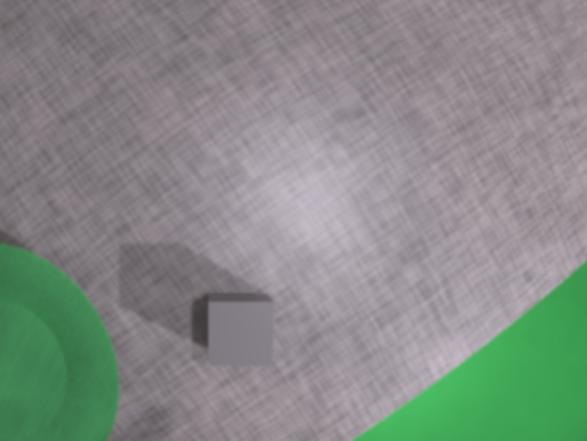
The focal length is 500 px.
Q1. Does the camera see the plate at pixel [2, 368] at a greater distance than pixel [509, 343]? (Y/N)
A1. N

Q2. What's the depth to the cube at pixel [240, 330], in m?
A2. Around 0.271 m.

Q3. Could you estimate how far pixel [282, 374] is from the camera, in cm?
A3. It's roughly 31.1 cm from the lens.

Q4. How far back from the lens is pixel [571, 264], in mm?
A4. The camera is 347 mm from pixel [571, 264].

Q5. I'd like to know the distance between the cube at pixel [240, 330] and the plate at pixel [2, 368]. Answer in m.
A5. Straight line: 0.164 m.

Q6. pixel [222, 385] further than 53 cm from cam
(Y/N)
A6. N

